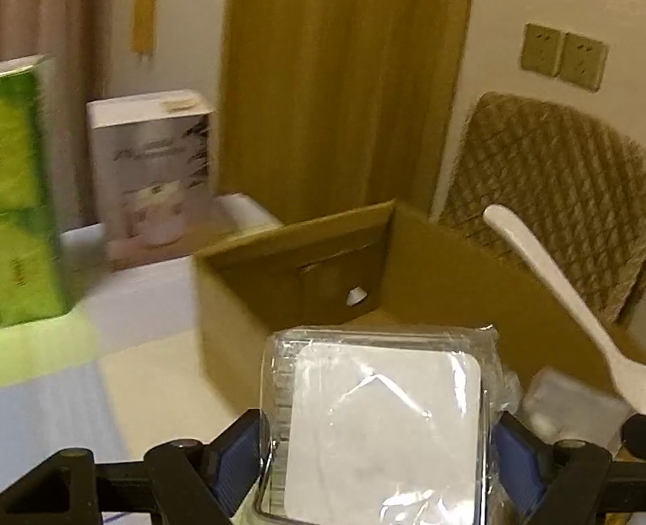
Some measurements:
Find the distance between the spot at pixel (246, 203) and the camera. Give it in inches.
Approx. 30.2 in
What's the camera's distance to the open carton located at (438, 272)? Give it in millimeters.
Approx. 466 mm
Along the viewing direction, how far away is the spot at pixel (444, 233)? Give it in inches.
Approx. 17.6 in
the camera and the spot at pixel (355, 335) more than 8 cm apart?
Yes
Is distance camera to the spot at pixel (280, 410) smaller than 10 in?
Yes
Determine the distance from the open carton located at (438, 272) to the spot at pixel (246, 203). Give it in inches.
Approx. 15.2 in
